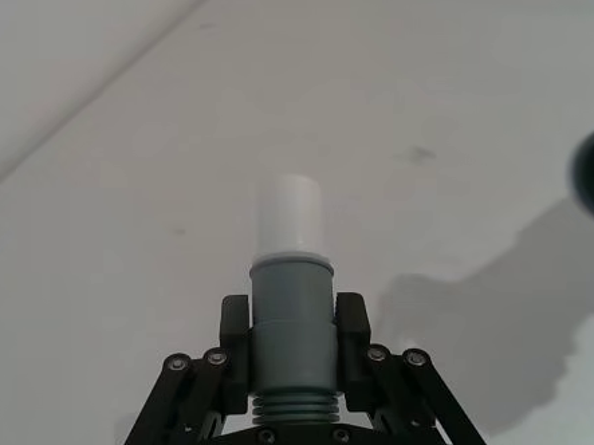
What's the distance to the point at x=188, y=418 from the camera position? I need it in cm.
Approximately 11 cm.
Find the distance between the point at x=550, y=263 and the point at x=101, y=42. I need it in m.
Approximately 0.35 m.
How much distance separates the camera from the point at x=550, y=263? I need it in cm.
Approximately 32 cm.
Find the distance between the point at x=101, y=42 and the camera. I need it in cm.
Approximately 41 cm.
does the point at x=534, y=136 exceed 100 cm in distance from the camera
No.
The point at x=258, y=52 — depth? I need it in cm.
Approximately 47 cm.
